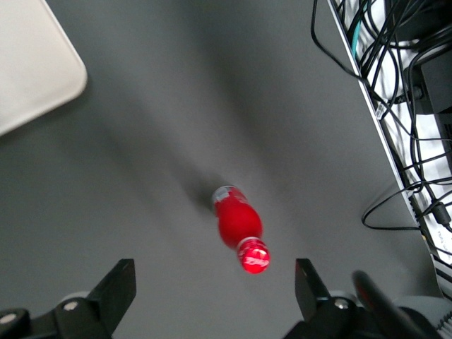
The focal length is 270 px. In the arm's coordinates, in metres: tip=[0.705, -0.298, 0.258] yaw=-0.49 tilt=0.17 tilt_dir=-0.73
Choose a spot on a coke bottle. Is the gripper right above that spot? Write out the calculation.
Coke bottle: at (239, 227)
Going straight down, the gripper lands at: (195, 178)
Error right in the picture ~ 0.039 m
Error up in the picture ~ -0.029 m
Picture right, in the arm's axes = (cos(yaw), sin(yaw)) = (cos(-0.49), sin(-0.49)) = (0.882, -0.471)
Picture up, in the arm's axes = (-sin(yaw), cos(yaw)) = (0.471, 0.882)
Move = error right * picture right + error up * picture up = 0.039 * (0.882, -0.471) + (-0.029) * (0.471, 0.882) = (0.021, -0.044) m
New position = tip + move = (0.705, -0.298) + (0.021, -0.044) = (0.726, -0.342) m
Distance to move = sqrt(0.021**2 + (-0.044)**2) = 0.049 m
Lined up (within 0.02 m)? 0.049 >= 0.02, so no
